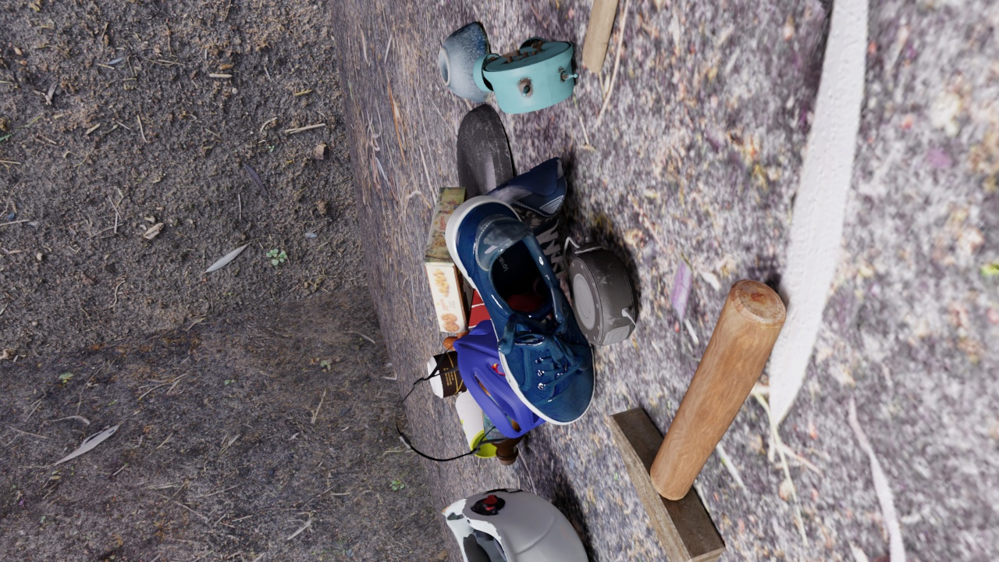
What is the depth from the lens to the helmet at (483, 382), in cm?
93.2
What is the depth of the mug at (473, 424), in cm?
129.1
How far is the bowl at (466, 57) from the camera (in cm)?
97.1
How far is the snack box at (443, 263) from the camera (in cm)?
98.3
